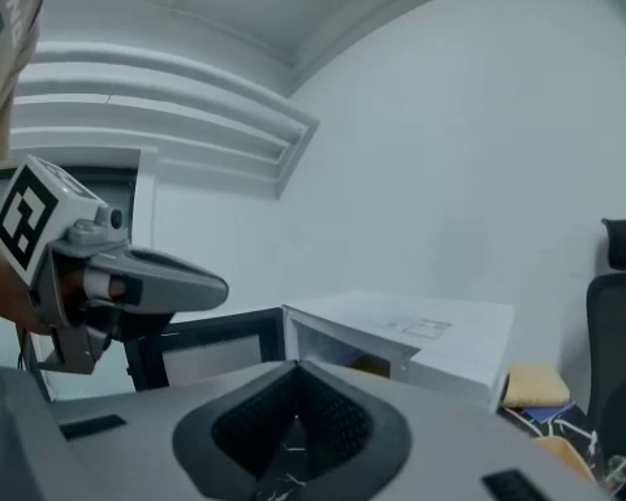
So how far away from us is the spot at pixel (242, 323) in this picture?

0.400m.

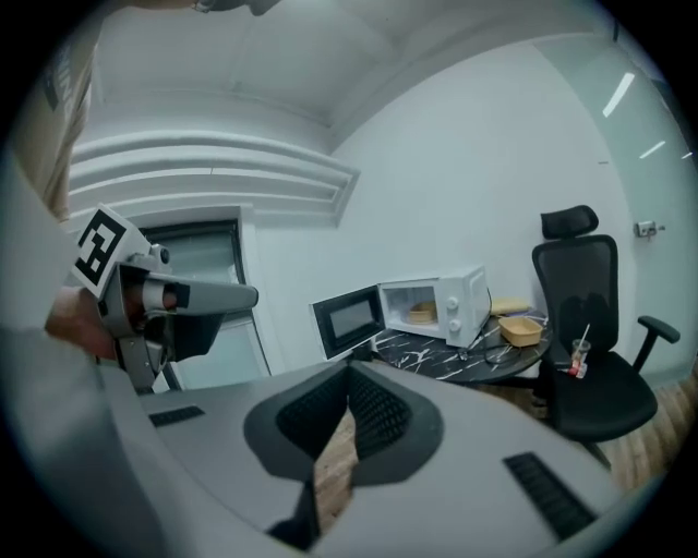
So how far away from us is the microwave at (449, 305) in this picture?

0.471m.

